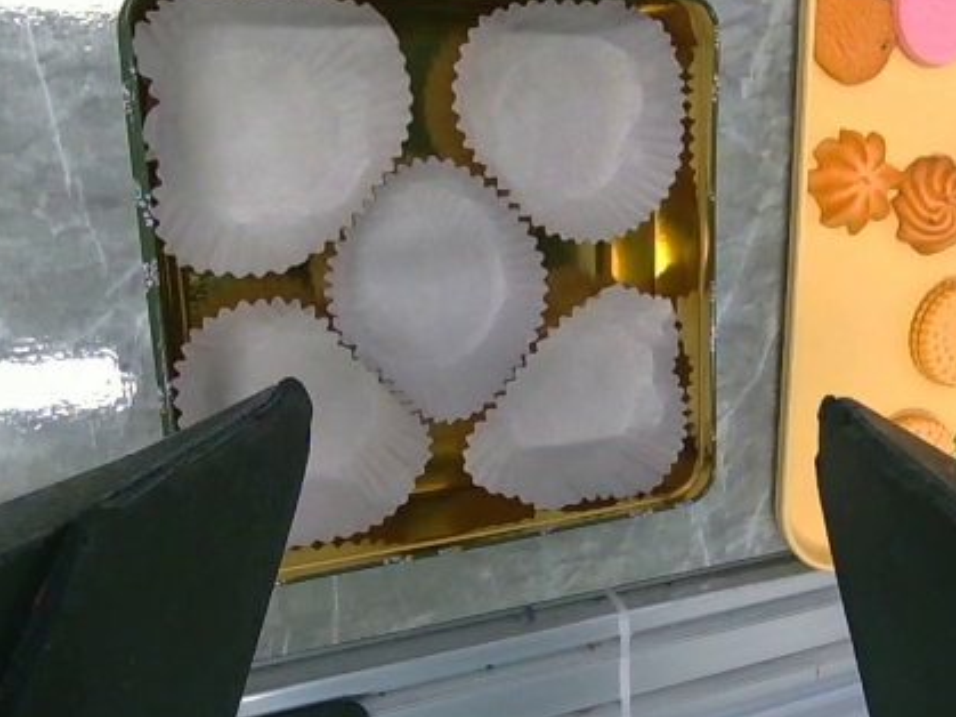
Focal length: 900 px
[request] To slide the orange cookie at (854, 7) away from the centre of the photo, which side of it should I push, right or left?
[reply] Left.
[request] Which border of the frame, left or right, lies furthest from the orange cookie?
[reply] Left.
